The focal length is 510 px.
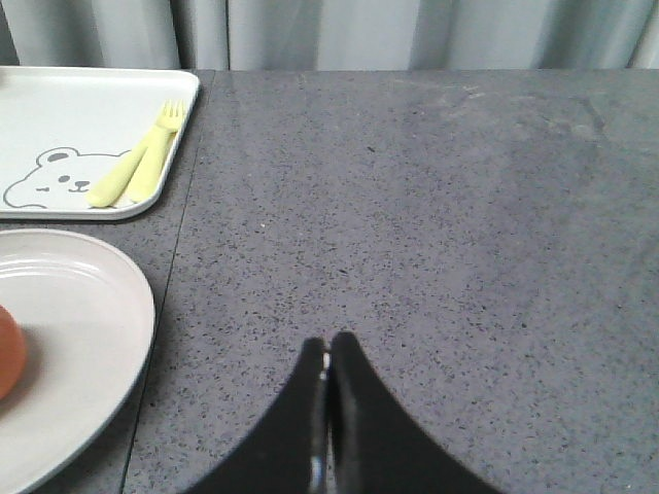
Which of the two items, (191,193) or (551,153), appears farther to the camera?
(551,153)

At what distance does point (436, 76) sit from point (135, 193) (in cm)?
41.4

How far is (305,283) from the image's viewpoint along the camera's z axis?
36.4cm

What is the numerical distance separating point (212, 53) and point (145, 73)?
9.1cm

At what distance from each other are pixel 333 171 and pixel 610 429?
296 millimetres

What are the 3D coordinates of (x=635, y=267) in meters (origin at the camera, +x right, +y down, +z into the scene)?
(0.236, 0.024, 0.390)

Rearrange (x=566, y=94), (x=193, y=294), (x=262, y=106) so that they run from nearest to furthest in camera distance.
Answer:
1. (x=193, y=294)
2. (x=262, y=106)
3. (x=566, y=94)

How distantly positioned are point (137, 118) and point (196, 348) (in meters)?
0.306

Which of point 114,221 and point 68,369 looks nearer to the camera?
point 68,369

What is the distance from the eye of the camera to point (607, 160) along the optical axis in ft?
1.668

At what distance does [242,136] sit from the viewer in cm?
51.7

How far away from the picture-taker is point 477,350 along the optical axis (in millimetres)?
325

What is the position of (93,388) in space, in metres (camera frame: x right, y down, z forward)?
(-0.133, 0.087, 0.291)

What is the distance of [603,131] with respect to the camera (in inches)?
21.80

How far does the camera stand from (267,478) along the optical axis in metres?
0.064

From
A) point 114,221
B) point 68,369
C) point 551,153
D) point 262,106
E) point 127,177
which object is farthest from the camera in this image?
point 262,106

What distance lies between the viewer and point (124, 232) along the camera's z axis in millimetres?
399

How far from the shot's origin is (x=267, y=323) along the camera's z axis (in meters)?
0.335

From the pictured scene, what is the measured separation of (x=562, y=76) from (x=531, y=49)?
55mm

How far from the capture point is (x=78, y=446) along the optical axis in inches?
9.52

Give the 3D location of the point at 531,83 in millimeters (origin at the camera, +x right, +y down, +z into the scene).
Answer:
(259, -190, 643)

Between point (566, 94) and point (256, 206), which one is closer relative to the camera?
point (256, 206)
